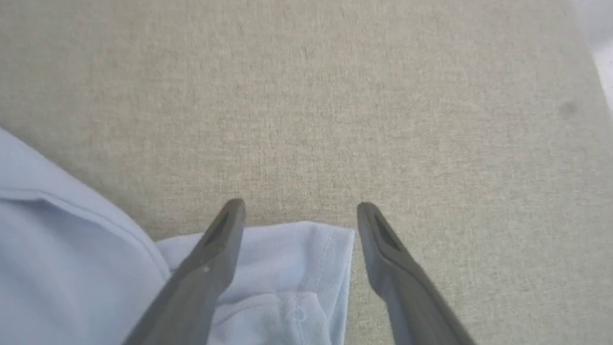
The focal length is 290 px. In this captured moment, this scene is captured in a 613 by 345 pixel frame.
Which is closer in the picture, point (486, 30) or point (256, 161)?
point (256, 161)

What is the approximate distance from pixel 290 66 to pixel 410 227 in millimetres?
115

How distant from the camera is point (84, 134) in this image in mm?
141

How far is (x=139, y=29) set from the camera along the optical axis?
16.1cm

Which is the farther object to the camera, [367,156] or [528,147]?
[528,147]

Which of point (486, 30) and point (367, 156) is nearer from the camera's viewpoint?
point (367, 156)

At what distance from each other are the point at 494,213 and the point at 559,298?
6.4 cm

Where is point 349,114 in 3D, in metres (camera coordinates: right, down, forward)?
(0.025, -0.034, 0.171)

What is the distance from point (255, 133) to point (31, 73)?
126mm

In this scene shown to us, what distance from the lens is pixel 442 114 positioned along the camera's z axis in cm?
18.4

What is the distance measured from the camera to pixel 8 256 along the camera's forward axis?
111 mm

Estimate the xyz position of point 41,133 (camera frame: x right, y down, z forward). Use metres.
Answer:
(-0.136, -0.020, 0.138)

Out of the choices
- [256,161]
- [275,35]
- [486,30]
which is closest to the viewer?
[256,161]

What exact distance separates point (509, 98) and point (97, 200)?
248 millimetres

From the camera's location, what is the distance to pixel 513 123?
0.638 ft

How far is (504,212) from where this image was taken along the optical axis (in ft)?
0.58

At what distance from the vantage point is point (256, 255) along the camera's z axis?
0.13 m

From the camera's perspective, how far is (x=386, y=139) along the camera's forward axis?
172 mm

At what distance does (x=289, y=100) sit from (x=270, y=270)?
0.307ft

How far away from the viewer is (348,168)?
0.16 m

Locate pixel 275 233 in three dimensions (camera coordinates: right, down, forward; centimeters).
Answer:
(-1.5, 2.9, 13.6)

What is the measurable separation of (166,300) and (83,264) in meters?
0.08

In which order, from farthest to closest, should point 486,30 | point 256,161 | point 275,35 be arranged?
1. point 486,30
2. point 275,35
3. point 256,161
